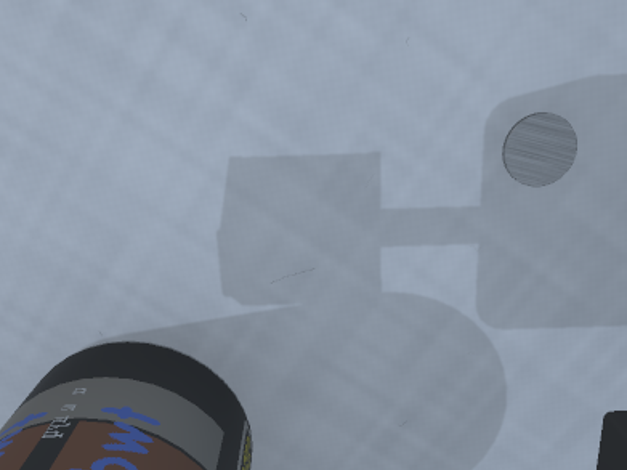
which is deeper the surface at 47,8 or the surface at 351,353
surface at 351,353
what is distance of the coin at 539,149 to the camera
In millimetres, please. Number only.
161
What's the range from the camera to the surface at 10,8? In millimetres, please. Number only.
153
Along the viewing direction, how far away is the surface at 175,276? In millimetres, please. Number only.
171
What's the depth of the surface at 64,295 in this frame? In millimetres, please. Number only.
172
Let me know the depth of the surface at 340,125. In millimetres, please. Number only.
161
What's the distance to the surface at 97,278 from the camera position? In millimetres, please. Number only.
170
